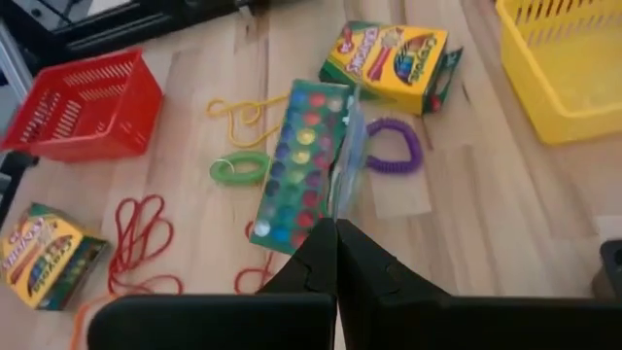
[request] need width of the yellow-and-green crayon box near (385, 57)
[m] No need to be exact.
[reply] 0.10m
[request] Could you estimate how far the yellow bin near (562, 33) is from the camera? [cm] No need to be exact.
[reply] 25cm
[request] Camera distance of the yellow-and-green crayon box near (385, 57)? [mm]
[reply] 275mm
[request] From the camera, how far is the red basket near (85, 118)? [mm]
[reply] 403mm
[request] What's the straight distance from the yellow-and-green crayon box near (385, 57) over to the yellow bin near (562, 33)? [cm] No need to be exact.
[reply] 14cm
